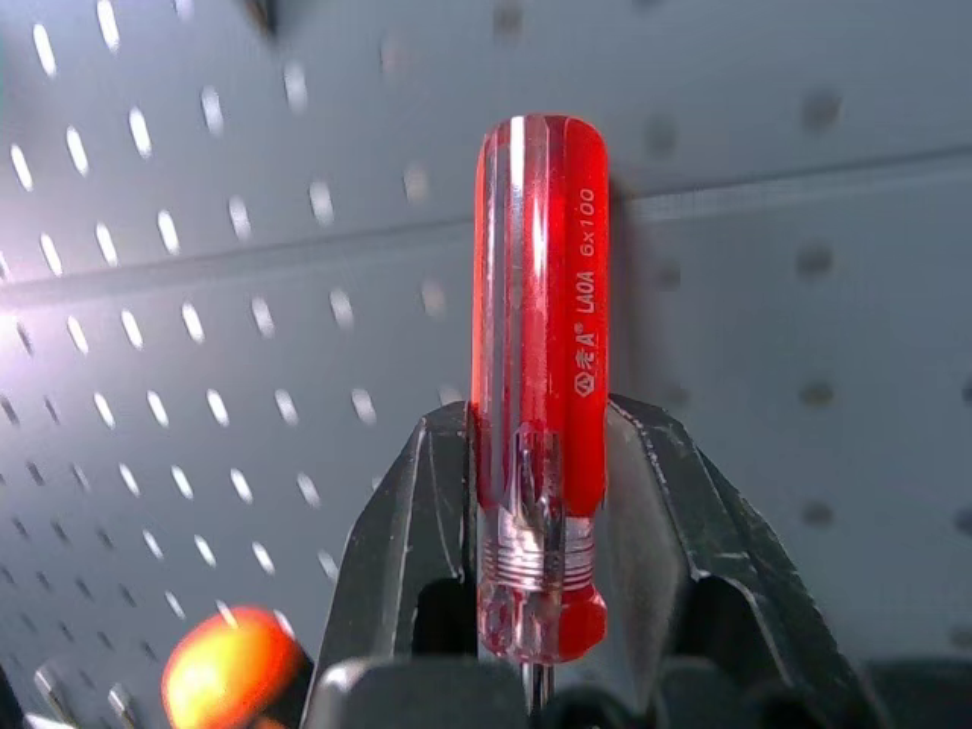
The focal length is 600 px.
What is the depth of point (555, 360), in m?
0.09
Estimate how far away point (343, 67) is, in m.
0.12
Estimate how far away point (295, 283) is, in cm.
14.0
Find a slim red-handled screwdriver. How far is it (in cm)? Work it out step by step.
Pixel: (538, 401)
Edges: (472, 410), (603, 411)
Size in pixels = sqrt((603 - 472)^2 + (411 - 410)^2) = 131 px
Actual size: about 2.1 cm
Depth = focal length * actual size / size in pixels = 600 * 2.1 / 131 = 9.6 cm
